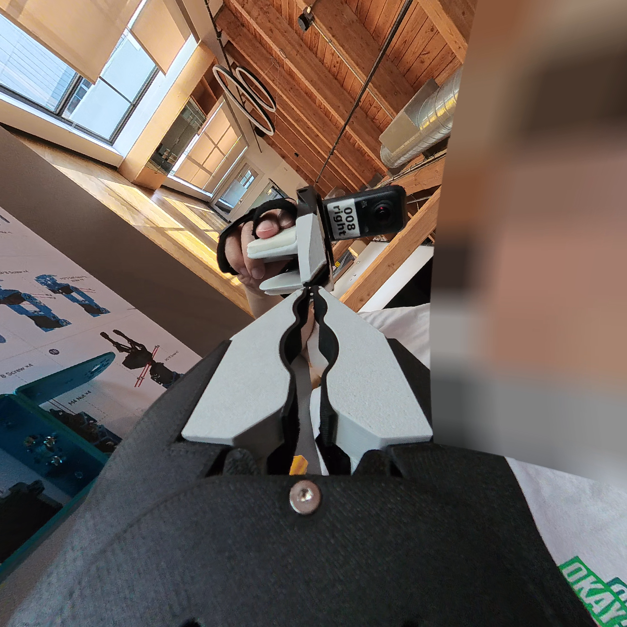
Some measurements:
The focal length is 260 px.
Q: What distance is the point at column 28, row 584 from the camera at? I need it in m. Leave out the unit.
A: 0.097
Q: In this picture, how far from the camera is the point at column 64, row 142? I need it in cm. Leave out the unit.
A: 380.4
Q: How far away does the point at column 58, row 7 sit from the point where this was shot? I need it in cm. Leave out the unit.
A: 277.4
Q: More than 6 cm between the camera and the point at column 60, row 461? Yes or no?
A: yes
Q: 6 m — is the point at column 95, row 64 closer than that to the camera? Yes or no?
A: yes
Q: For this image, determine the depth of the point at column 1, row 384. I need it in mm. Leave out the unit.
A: 138
